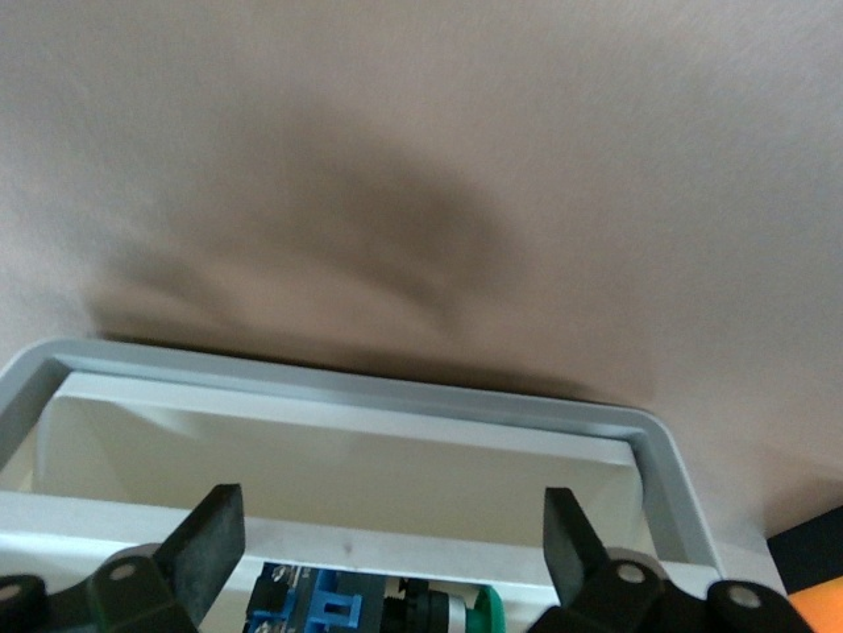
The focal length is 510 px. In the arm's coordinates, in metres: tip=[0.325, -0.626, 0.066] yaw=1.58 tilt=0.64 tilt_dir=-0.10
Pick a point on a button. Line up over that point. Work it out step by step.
Button: at (383, 612)
Where the gripper would land: (414, 347)
Gap right in the picture ≈ -0.002 m
Gap up in the picture ≈ -0.023 m
Picture right, in the arm's axes = (cos(yaw), sin(yaw)) = (cos(1.58), sin(1.58)) = (-0.009, 1.000)
Picture up, in the arm's axes = (-sin(yaw), cos(yaw)) = (-1.000, -0.009)
Move = gap right × picture right + gap up × picture up = -0.002 × (-0.009, 1.000) + (-0.023) × (-1.000, -0.009) = (0.023, -0.002) m
Goal = tip + move = (0.325, -0.626) + (0.023, -0.002) = (0.348, -0.628) m
Length of the move = √(0.023² + (-0.002)²) = 0.023 m
Lined up to begin with (within 0.02 m)? 0.023 ≥ 0.02, so no
